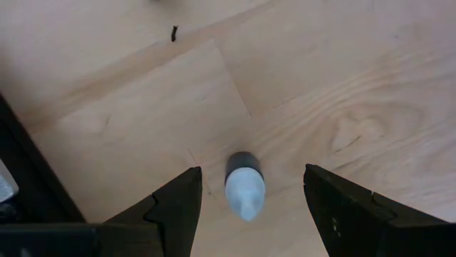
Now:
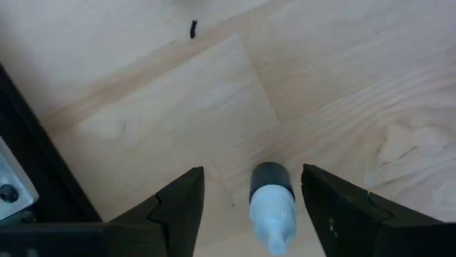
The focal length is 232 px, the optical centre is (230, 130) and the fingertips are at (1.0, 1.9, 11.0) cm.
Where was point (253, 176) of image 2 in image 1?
[227, 165]
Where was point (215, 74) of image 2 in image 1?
[193, 74]
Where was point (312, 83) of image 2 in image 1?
[277, 83]
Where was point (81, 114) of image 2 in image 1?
[63, 110]
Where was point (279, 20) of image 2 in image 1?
[249, 29]
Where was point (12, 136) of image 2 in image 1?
out of view
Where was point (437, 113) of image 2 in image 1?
[375, 108]
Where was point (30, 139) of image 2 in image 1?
[8, 135]
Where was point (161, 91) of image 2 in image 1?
[143, 89]
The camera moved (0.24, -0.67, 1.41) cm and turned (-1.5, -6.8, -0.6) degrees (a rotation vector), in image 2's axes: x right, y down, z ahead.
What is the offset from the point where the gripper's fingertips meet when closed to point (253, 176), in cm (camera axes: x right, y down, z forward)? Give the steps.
Match in image 1: (227, 165)
Lens distortion: small
Without the rotation = (227, 165) rotated by (1.5, 6.8, 0.6) degrees = (254, 159)
Parallax in y = 159 − 176 = -17 px
Pixels from centre = 159 − 130 = 29 px
Depth = (focal length × move down − pixels from centre × move ahead) ÷ parallax = (232 × (-0.67) − 29 × 1.41) ÷ (-17) = (-155.44 − 40.89) ÷ (-17) = -196.33 ÷ (-17) = 11.5 cm
Right of the camera = (x − centre x) × depth ÷ focal length = (253 − 230) × 11.5 ÷ 232 = 1.1 cm
Down from the camera = (y − centre y) × depth ÷ focal length = (176 − 130) × 11.5 ÷ 232 = 2.3 cm
From the fingertips = (right, down, depth) − fingertips = (1.1, 2.3, 11.5) − (1.0, 1.9, 11.0) = (0.1, 0.4, 0.5) cm
Between the fingers? yes
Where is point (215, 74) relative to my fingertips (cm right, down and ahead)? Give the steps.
Match in image 1: (193, 74)
Lens distortion: small
Without the rotation = (193, 74) rotated by (1.5, 6.8, 0.6) degrees = (221, 68)
Parallax in x = 221 − 215 = 6 px, too small to triangulate
Depth by eye ≈ 10.7 cm
Right of the camera = (x − centre x) × depth ÷ focal length = (215 − 230) × 10.7 ÷ 232 = -0.7 cm
Down from the camera = (y − centre y) × depth ÷ focal length = (74 − 130) × 10.7 ÷ 232 = -2.6 cm
From the fingertips = (right, down, depth) − fingertips = (-0.7, -2.6, 10.7) − (1.0, 1.9, 11.0) = (-1.7, -4.5, -0.3) cm
Between the fingers? no
